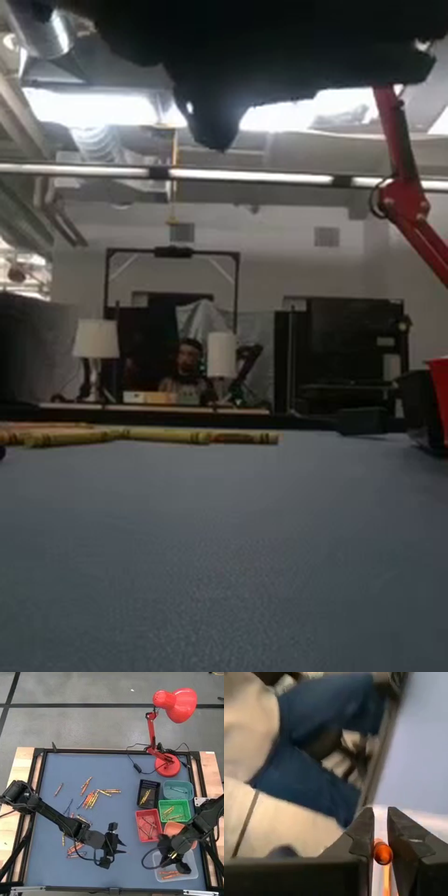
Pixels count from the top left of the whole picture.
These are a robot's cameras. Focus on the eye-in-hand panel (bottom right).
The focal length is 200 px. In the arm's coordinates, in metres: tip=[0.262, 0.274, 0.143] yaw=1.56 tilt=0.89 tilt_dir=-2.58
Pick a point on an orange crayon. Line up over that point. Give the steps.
Orange crayon: at (382, 853)
Going straight down, the gripper lands at: (442, 837)
Offset right in the image ~ 0.011 m (measured parallel to the ground, though from here the point appears left of the landing spot)
Offset up in the image ~ -0.019 m
Image right, in the arm's axes = (cos(yaw), sin(yaw)) = (cos(1.56), sin(1.56)) = (0.011, 1.000)
Image up, in the arm's axes = (-sin(yaw), cos(yaw)) = (-1.000, 0.011)
Move = offset right * image right + offset up * image up = 0.011 * (0.011, 1.000) + (-0.019) * (-1.000, 0.011) = (0.019, 0.011) m
New position = tip + move = (0.262, 0.274) + (0.019, 0.011) = (0.281, 0.285) m
Distance to move = sqrt(0.019**2 + 0.011**2) = 0.022 m
Already lined up (within 0.02 m)? 0.022 >= 0.02, so no
